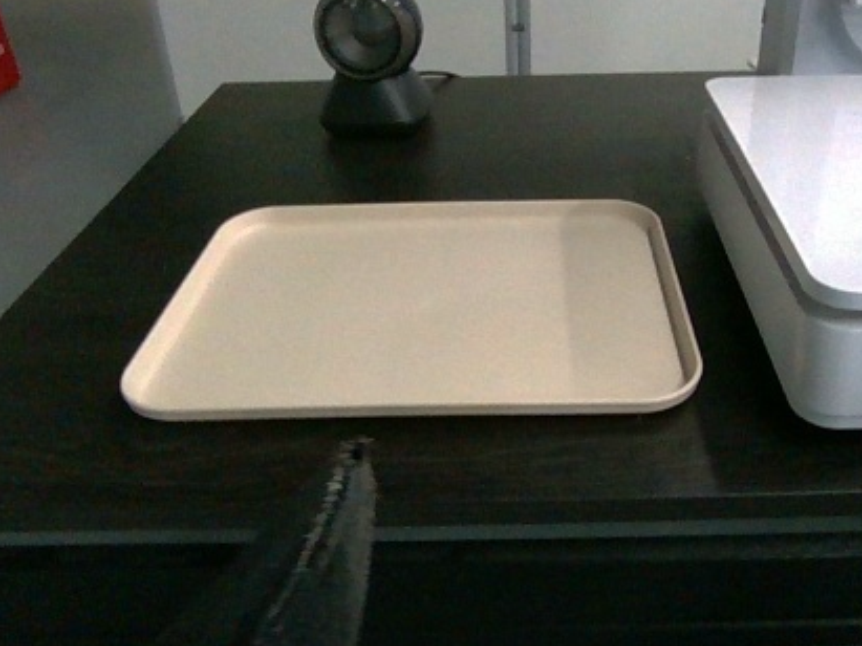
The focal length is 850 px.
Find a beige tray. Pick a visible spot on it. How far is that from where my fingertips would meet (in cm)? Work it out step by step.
Where the fingertips would meet: pixel (611, 457), depth: about 10.0 cm
Beige tray: pixel (487, 307), depth: about 50.5 cm
Ahead = object depth - fingertip depth = 50.5 - 10.0 = 40.5 cm
Right of the fingertips: about -3.9 cm
Down from the fingertips: about 0.2 cm
Straight-line distance = sqrt(ahead^2 + right^2 + down^2) = sqrt(40.5^2 + (-3.9)^2 + 0.2^2) = 40.7 cm
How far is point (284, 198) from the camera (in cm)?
64.4
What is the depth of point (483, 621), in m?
0.400
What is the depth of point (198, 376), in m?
0.456
